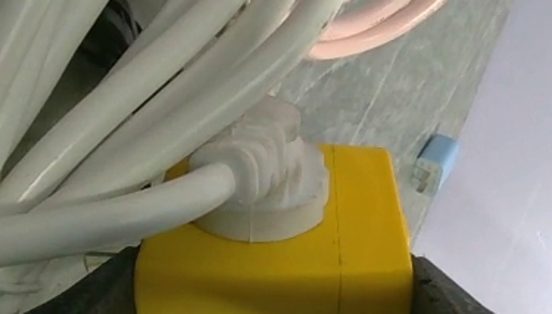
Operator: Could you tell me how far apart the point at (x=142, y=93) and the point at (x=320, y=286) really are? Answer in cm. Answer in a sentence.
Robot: In the real scene, the point at (x=142, y=93) and the point at (x=320, y=286) are separated by 5.1 cm, point to point.
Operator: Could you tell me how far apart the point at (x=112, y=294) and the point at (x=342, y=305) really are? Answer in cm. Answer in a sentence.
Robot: In the real scene, the point at (x=112, y=294) and the point at (x=342, y=305) are separated by 4.5 cm, point to point.
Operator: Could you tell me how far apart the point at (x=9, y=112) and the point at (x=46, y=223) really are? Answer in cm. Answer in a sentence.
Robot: In the real scene, the point at (x=9, y=112) and the point at (x=46, y=223) are separated by 1.7 cm, point to point.
